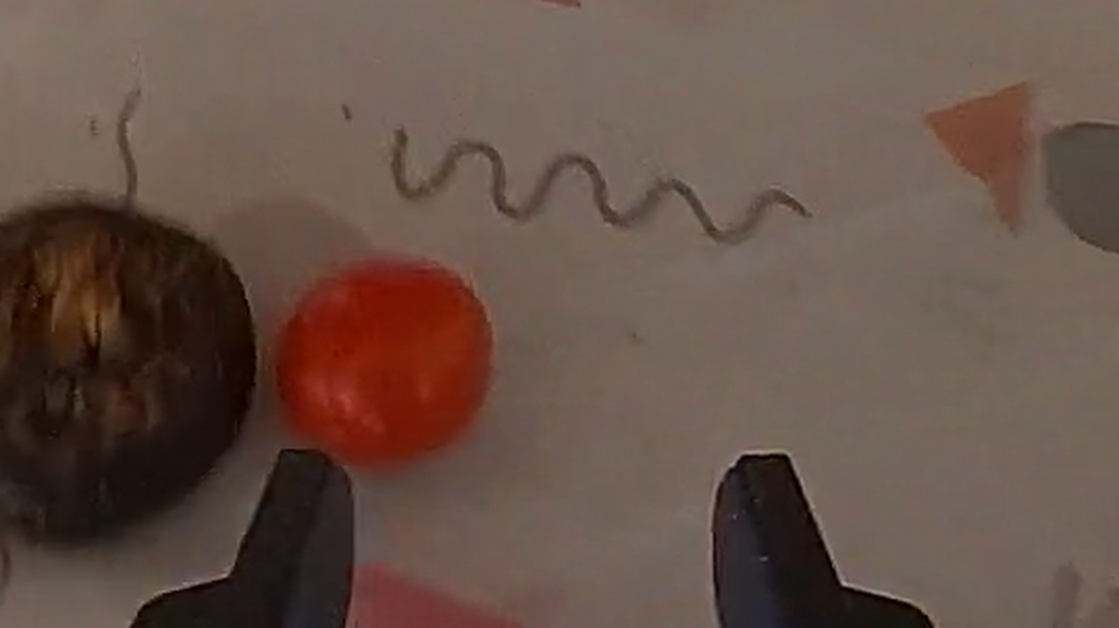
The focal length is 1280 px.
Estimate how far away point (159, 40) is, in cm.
21.3
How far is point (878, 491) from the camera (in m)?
0.184
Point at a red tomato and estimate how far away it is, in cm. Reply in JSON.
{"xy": [392, 339], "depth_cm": 16.5}
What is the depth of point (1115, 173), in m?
0.226
